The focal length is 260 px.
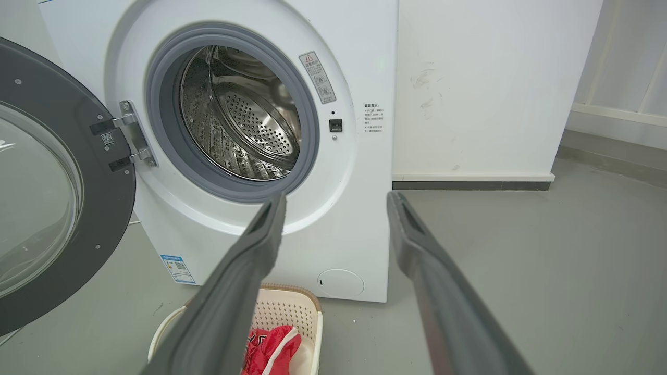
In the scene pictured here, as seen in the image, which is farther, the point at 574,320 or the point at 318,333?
the point at 574,320

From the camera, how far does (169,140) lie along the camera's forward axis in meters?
0.530

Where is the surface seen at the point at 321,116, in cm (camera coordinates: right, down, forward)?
(-1.6, -12.0, 44.5)

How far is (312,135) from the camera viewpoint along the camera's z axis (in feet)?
1.517

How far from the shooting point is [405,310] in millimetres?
659

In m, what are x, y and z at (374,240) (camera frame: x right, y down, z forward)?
(0.093, 0.116, 0.545)

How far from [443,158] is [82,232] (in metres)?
1.098

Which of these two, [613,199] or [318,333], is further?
[613,199]

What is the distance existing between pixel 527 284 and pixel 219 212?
832mm

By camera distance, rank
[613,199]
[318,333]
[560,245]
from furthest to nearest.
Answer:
[613,199] → [560,245] → [318,333]

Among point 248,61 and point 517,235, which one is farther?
point 517,235

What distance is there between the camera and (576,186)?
1.051 m

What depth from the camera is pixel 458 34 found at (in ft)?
2.684

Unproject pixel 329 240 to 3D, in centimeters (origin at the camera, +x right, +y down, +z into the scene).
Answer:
(-0.3, 12.0, 56.2)

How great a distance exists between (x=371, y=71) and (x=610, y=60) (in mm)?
1482

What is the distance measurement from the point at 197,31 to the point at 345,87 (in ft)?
0.832

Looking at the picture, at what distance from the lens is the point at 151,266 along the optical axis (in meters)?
0.876

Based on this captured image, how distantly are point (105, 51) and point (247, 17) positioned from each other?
276 millimetres

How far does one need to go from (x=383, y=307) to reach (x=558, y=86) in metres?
0.936

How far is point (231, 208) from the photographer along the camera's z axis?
585mm

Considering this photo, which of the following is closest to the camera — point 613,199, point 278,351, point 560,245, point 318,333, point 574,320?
point 318,333

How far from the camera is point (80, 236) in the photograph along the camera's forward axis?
45.3 centimetres

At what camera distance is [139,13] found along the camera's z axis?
1.341ft
